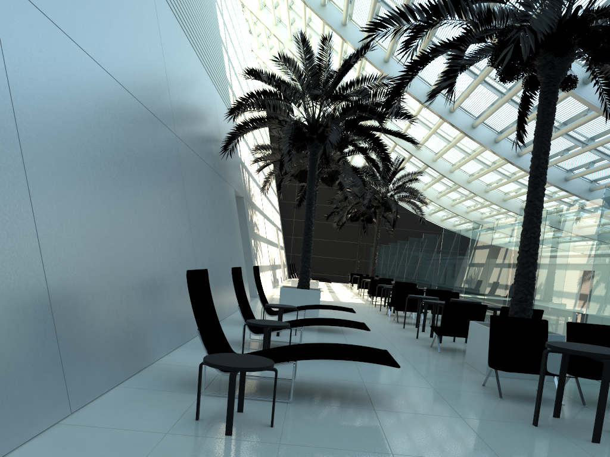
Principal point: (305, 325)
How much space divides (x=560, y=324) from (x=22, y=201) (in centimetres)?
804

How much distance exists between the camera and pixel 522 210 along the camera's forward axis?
956cm

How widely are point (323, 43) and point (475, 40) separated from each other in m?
4.72

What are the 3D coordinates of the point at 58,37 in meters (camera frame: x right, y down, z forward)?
(-2.20, -2.57, 4.63)

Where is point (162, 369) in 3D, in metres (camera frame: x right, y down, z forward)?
(-1.59, 0.49, 5.77)

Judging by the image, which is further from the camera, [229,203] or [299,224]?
[299,224]

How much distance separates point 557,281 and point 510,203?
679 inches

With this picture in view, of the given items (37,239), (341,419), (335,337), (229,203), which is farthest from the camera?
(229,203)

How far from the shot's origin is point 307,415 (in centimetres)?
451

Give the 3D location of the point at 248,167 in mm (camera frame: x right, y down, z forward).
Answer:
(-2123, -5947, 19585)

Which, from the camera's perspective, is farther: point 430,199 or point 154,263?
point 430,199

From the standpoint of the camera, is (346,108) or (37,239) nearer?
(37,239)

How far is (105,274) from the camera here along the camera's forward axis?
499 centimetres

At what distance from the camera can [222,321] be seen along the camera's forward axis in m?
10.4

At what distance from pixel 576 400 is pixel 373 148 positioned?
8.47 m

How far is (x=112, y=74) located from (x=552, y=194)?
20.2m

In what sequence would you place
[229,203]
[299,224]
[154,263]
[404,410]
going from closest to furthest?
[404,410] < [154,263] < [229,203] < [299,224]

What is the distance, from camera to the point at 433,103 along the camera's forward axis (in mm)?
18248

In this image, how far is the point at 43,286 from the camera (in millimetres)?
3834

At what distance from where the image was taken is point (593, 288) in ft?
22.6

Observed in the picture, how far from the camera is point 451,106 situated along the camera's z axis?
18.2 m

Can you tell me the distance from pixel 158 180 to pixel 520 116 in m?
6.16

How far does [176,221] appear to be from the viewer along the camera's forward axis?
7881 millimetres
